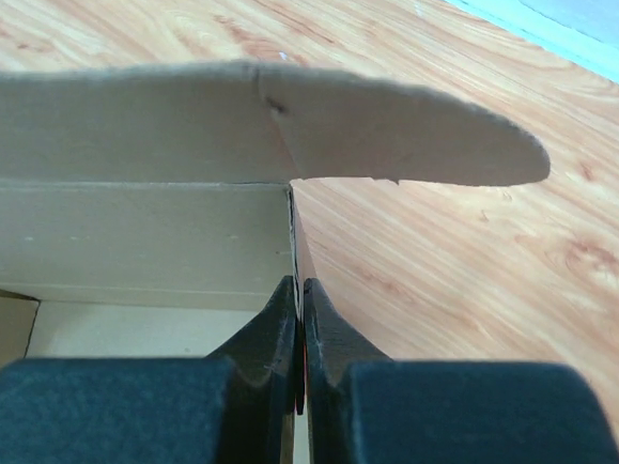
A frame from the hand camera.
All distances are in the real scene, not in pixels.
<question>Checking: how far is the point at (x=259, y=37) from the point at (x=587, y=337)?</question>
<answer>The distance from the point at (x=259, y=37) to the point at (x=587, y=337) is 38.6 cm.</answer>
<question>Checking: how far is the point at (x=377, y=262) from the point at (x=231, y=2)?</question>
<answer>The distance from the point at (x=377, y=262) to the point at (x=231, y=2) is 30.2 cm.</answer>
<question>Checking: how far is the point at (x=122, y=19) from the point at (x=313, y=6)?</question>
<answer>The distance from the point at (x=122, y=19) to the point at (x=313, y=6) is 20.0 cm.</answer>
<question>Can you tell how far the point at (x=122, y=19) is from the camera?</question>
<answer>The depth of the point at (x=122, y=19) is 42.6 cm.</answer>
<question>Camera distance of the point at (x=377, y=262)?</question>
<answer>The z-distance from the camera to the point at (x=377, y=262) is 34.2 cm.</answer>
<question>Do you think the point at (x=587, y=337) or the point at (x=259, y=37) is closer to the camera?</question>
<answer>Measured from the camera, the closer of the point at (x=587, y=337) and the point at (x=259, y=37) is the point at (x=587, y=337).</answer>
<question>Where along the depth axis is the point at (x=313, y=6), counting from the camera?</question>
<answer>From the lens, the point at (x=313, y=6) is about 40.9 cm away.</answer>
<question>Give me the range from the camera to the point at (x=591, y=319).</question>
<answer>The range from the camera to the point at (x=591, y=319) is 31.6 cm.</answer>
